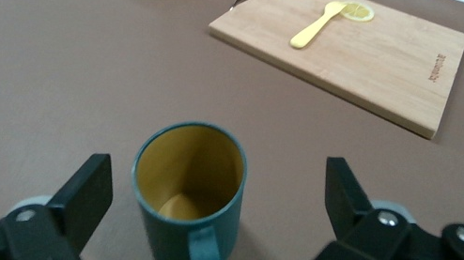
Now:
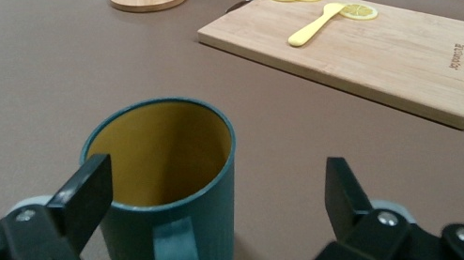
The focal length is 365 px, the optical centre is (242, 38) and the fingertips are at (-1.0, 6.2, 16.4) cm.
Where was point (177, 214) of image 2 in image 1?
[205, 225]
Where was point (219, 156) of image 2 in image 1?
[232, 174]
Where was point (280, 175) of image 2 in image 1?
[278, 171]
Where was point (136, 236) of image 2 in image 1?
[171, 235]
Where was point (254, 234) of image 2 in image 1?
[255, 220]
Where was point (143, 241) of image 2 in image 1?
[177, 240]
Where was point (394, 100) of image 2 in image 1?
[376, 109]
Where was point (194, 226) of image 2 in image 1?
[216, 232]
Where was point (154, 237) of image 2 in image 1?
[189, 240]
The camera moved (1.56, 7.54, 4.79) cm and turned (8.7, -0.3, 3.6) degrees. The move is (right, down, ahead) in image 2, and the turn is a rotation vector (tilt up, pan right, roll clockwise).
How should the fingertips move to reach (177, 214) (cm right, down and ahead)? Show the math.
Match in image 1: (205, 225)
Lens distortion: small
Corrected for the turn = (205, 225) rotated by (-8.7, 0.3, -3.6) degrees = (218, 304)
Disparity in y = 304 − 214 = 90 px
Pixels from centre = 304 − 38 = 266 px
Depth = (focal length × move down − pixels from centre × move ahead) / disparity = (365 × 7.54 − 266 × 4.79) / 90 = (2752.1 − 1274.14) / 90 = 1477.96 / 90 = 16.4 cm
Right of the camera = (x − centre x) × depth / focal length = (177 − 242) × 16.4 / 365 = -2.9 cm
Down from the camera = (y − centre y) × depth / focal length = (214 − 38) × 16.4 / 365 = 7.9 cm
From the fingertips = (right, down, depth) − fingertips = (-2.9, 7.9, 16.4) − (-1.0, 6.2, 16.4) = (-1.9, 1.7, 0.0) cm
Is that point where the fingertips would close? maybe
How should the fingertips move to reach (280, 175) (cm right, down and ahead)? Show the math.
Match in image 1: (278, 171)
Lens distortion: small
Corrected for the turn = (278, 171) rotated by (-8.7, 0.3, -3.6) degrees = (293, 235)
Disparity in y = 235 − 175 = 60 px
Pixels from centre = 235 − 38 = 197 px
Depth = (focal length × move down − pixels from centre × move ahead) / disparity = (365 × 7.54 − 197 × 4.79) / 60 = (2752.1 − 943.63) / 60 = 1808.47 / 60 = 30.1 cm
Right of the camera = (x − centre x) × depth / focal length = (280 − 242) × 30.1 / 365 = 3.1 cm
Down from the camera = (y − centre y) × depth / focal length = (175 − 38) × 30.1 / 365 = 11.3 cm
From the fingertips = (right, down, depth) − fingertips = (3.1, 11.3, 30.1) − (-1.0, 6.2, 16.4) = (4.1, 5.1, 13.7) cm
Is that point where the fingertips would close? no
